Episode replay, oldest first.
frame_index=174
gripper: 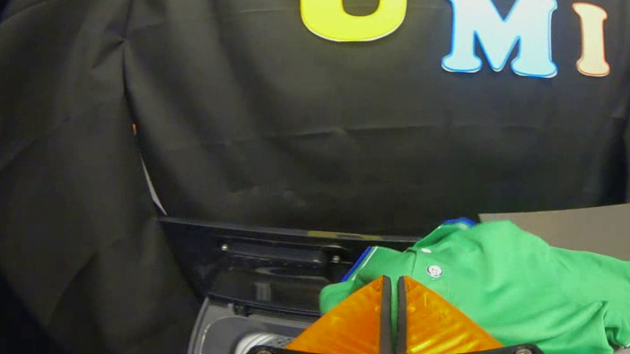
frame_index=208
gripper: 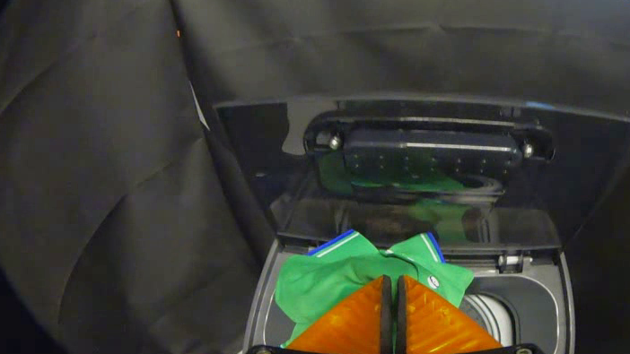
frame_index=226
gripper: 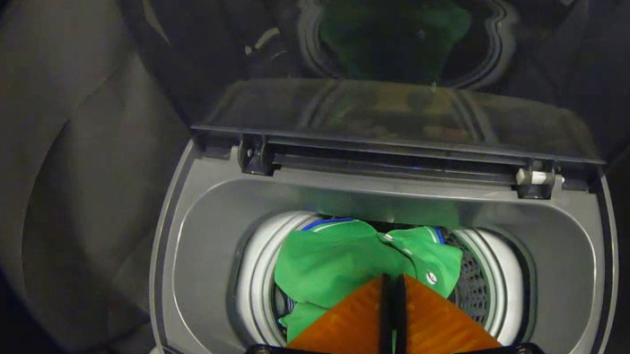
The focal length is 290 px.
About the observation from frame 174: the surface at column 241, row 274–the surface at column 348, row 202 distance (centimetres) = 51.4
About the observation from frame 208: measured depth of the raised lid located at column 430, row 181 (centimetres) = 22.6
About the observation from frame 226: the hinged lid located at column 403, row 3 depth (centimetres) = 10.2
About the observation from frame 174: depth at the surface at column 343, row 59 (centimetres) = 71.4
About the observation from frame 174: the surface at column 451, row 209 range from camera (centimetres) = 85.9
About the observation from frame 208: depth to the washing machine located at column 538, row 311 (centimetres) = 24.4
